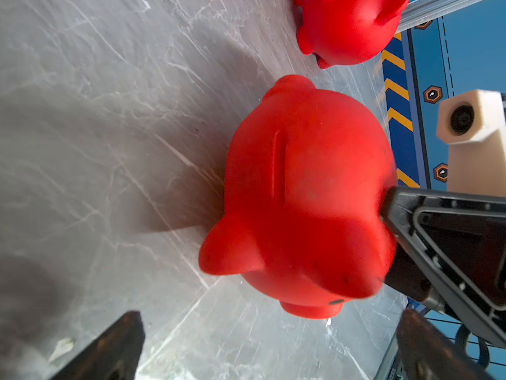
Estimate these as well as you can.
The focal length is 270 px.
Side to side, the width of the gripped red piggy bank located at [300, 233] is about 4 in.
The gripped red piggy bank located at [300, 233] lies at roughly 5 in from the camera.
